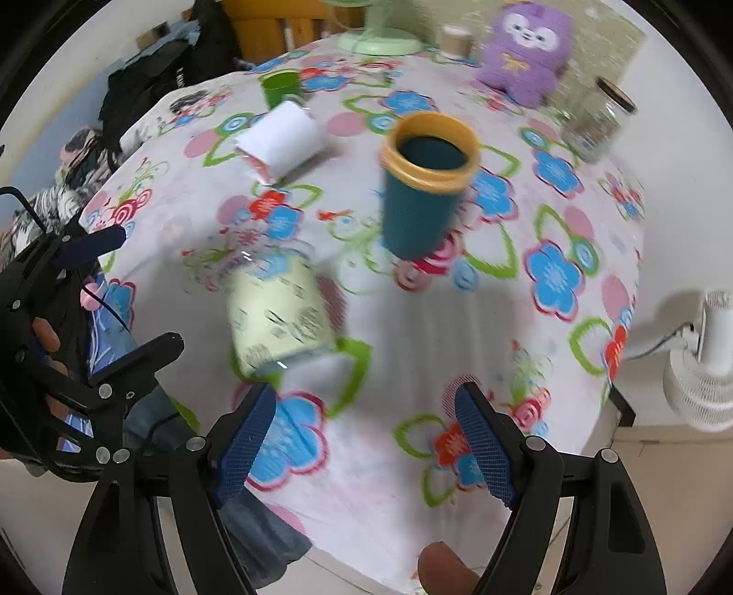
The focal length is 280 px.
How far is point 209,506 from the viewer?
0.047m

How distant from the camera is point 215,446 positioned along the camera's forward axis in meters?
0.068

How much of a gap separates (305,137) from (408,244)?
139 millimetres

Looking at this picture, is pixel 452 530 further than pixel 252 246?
No

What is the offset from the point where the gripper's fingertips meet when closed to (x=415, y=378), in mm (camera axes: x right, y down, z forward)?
(37, 13, 76)

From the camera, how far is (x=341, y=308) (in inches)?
8.67

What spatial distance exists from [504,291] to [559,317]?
0.065 metres

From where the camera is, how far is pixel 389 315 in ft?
0.718

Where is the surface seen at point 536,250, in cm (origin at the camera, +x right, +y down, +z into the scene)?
(17.1, -6.2, 23.9)

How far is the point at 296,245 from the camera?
0.235 metres

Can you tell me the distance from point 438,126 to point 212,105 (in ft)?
1.294

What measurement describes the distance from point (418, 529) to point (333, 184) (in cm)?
31.7

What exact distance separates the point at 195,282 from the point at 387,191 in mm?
187

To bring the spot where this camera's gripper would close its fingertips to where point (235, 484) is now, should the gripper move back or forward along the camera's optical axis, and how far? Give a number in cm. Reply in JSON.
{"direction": "back", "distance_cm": 6.1}

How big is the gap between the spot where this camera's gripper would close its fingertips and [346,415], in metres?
0.080

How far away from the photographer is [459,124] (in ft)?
0.470

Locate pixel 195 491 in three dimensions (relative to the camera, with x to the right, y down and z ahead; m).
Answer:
(-0.042, 0.045, 0.050)

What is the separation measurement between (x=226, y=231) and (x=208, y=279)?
1.99 inches

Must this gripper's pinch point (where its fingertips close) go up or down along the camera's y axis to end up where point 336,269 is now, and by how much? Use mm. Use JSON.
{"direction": "up", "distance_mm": 72}

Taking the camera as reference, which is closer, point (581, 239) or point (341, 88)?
point (581, 239)

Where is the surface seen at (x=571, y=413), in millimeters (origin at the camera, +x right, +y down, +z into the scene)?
(189, 92, 195)

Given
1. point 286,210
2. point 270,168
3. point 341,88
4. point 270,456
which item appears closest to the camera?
point 270,456

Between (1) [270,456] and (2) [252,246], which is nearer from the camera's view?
(1) [270,456]

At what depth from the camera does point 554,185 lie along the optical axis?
0.267 meters

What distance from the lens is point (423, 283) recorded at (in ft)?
0.743

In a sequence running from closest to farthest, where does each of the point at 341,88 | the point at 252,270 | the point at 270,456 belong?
the point at 252,270 → the point at 270,456 → the point at 341,88

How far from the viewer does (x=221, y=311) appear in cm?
21.8
